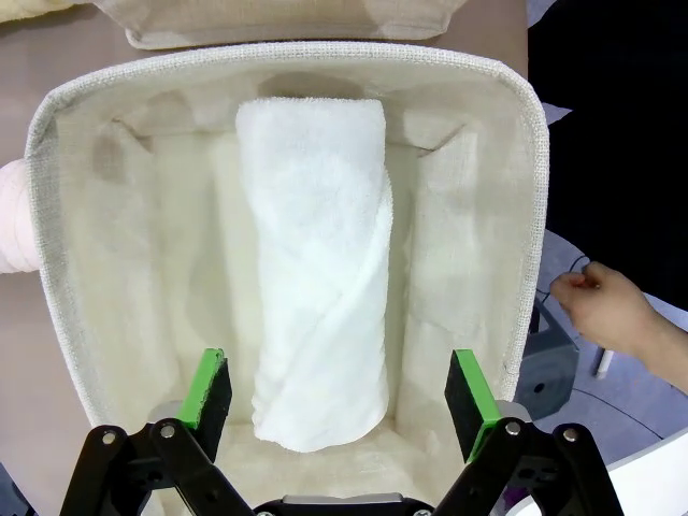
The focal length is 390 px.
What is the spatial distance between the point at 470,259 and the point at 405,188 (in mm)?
66

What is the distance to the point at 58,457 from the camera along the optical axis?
31.4cm

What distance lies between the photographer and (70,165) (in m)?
0.147

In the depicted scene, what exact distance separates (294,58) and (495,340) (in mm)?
174

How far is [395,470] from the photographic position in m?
0.261

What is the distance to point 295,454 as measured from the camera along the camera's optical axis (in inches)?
10.70

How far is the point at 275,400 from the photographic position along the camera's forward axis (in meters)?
0.227

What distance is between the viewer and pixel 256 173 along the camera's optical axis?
0.178 meters

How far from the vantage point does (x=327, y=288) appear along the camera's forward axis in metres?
0.194

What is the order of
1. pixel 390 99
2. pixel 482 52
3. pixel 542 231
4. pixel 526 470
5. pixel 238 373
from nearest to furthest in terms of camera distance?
pixel 526 470
pixel 542 231
pixel 390 99
pixel 482 52
pixel 238 373

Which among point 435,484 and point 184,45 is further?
point 435,484

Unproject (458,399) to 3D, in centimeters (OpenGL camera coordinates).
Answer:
(3.8, -4.5, -12.2)

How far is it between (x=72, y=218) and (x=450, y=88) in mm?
189

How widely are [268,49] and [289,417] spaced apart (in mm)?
204

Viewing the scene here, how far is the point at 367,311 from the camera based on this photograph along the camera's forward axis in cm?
20.6

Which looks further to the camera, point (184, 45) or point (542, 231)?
point (184, 45)

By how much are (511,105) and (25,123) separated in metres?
0.325

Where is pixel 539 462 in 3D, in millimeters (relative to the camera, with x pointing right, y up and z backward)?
(51, -52, -84)

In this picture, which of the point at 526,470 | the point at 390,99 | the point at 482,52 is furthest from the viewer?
the point at 482,52

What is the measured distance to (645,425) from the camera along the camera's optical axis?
62.74 inches

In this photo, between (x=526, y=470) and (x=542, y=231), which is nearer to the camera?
(x=526, y=470)

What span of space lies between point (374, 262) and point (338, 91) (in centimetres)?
8.8

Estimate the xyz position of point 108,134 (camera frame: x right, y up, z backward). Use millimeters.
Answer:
(-134, 74, -183)
